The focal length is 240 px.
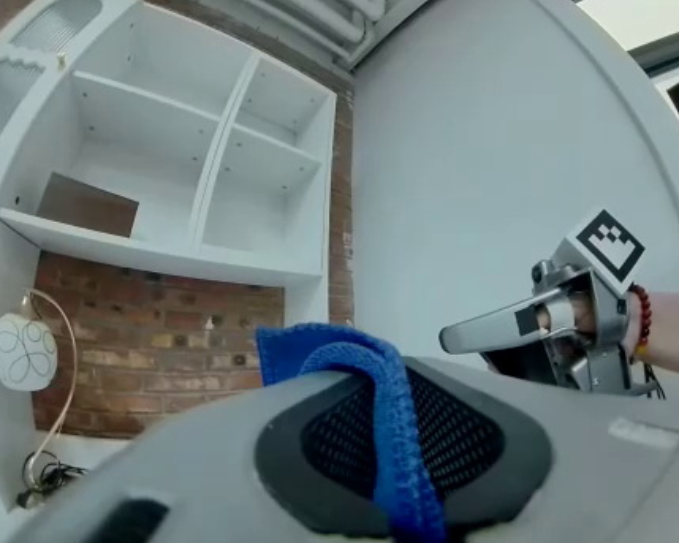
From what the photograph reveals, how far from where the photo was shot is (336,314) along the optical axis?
95.2 cm

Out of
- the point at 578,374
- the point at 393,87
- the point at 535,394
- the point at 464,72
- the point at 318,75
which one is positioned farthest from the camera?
the point at 318,75

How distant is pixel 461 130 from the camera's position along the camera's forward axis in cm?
66.5

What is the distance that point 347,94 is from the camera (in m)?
1.264

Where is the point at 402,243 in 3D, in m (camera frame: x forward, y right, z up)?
(0.834, 0.227, 0.102)

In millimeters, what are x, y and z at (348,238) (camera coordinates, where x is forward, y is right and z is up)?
(1063, 41, 148)

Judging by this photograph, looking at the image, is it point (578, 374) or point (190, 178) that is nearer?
point (578, 374)

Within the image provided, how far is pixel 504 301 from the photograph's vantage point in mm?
531

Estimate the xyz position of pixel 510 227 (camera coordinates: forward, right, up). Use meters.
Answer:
(0.527, 0.452, 0.113)

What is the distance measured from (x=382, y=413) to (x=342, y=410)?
0.066ft

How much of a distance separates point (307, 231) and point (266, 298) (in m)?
0.293

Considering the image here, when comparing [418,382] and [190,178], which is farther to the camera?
[190,178]

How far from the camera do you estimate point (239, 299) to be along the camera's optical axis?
2.502 ft

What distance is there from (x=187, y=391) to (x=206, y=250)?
45.5cm

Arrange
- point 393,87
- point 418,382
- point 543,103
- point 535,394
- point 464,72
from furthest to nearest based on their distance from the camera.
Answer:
point 393,87 > point 464,72 > point 543,103 > point 418,382 > point 535,394

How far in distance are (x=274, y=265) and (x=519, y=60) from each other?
1.001 metres

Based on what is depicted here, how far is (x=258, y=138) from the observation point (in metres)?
0.551

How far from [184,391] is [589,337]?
2.812 feet

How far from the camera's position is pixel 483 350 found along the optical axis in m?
0.164

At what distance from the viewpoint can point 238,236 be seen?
724 mm

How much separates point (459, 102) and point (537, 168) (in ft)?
1.378

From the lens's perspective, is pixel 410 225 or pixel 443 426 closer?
pixel 443 426

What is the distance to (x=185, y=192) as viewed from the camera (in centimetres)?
64.3
